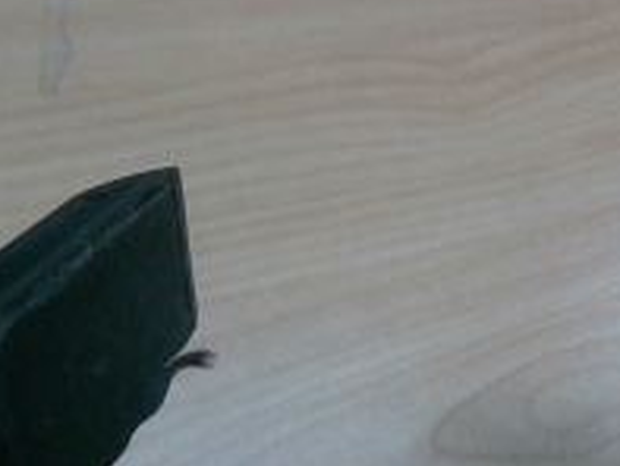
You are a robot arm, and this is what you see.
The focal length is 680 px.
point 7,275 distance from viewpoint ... 7 centimeters
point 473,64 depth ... 21 centimeters
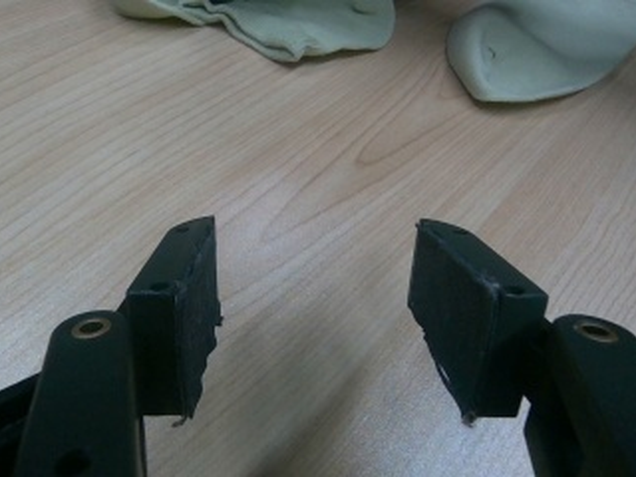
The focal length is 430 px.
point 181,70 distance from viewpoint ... 18 centimeters
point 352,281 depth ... 13 centimeters
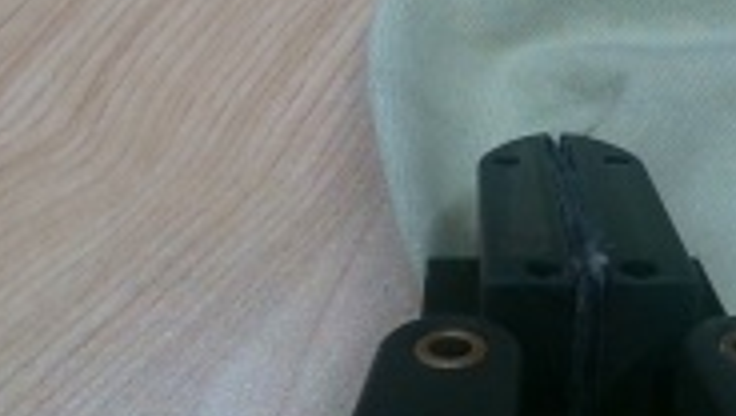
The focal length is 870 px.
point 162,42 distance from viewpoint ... 14 centimeters
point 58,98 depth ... 14 centimeters
